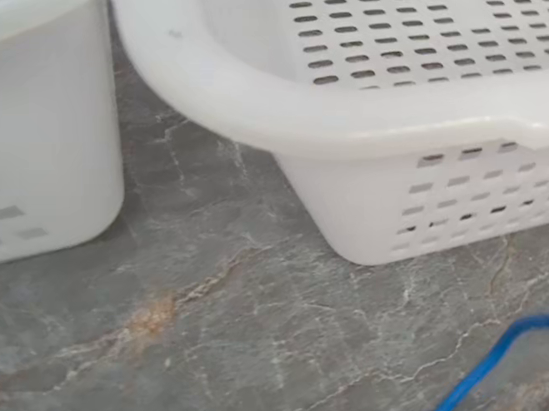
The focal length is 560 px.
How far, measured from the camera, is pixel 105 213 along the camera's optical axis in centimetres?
20.0

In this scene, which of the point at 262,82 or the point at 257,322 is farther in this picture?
the point at 257,322

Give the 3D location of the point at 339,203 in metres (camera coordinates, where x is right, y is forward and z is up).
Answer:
(0.017, 0.150, 0.001)

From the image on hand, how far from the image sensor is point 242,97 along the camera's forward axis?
10.2cm

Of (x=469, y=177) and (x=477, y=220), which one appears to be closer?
(x=469, y=177)

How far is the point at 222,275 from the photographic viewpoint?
20.9cm

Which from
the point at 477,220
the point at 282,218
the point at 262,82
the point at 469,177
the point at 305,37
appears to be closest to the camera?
the point at 262,82

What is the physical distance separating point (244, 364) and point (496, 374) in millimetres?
81

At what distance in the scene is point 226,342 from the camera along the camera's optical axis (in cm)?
19.5

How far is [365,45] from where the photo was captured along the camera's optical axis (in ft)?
0.861

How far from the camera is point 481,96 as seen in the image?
100mm

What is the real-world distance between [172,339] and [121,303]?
2.1cm

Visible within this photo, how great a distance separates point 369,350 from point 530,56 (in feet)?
0.530

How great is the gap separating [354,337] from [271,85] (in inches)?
4.22

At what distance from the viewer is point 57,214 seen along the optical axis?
0.614ft

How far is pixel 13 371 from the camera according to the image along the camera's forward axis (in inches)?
7.83

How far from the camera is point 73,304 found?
0.209 metres

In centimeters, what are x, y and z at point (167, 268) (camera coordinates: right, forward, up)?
(-3.2, 21.3, -2.0)

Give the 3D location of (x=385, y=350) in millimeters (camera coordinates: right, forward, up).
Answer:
(35, 185, -45)

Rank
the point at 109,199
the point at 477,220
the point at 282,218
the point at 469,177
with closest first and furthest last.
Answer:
the point at 469,177
the point at 477,220
the point at 109,199
the point at 282,218

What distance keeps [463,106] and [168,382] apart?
0.424ft

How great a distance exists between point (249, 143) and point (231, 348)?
10.6 cm
